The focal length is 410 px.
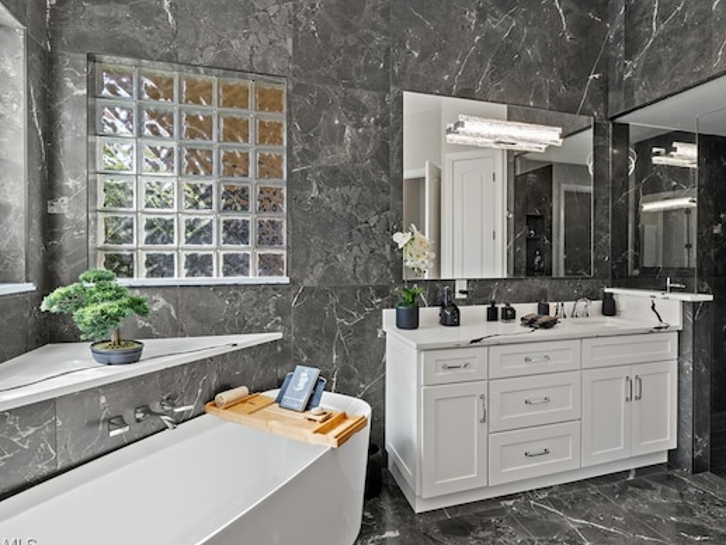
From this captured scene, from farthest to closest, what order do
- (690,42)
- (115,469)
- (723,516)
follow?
(690,42) → (723,516) → (115,469)

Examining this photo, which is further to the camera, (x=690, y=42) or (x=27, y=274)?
(x=690, y=42)

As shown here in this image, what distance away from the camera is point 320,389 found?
6.73ft

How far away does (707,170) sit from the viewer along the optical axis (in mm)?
2880

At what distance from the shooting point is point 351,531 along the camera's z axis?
1790 mm

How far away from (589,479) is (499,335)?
104 centimetres

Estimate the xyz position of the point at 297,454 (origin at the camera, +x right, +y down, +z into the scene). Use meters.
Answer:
(-0.32, 0.89, 2.07)

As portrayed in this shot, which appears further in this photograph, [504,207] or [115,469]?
[504,207]

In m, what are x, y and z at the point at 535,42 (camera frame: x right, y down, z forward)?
(1.17, -1.55, 2.66)

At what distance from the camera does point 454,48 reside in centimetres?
252

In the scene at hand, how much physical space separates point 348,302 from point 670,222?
230cm

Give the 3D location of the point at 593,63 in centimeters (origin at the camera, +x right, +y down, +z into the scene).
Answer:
(165, -149, 280)

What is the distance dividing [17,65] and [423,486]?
264cm

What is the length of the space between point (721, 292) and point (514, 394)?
216cm

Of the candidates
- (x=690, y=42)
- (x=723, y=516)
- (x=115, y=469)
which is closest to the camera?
(x=115, y=469)

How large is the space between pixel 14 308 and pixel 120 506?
0.92m

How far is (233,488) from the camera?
6.35ft

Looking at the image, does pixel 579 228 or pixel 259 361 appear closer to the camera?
pixel 259 361

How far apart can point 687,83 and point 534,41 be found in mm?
959

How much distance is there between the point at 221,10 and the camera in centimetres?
219

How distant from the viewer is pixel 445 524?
1.99 m

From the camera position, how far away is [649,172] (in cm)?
277

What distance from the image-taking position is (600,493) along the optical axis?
85.8 inches
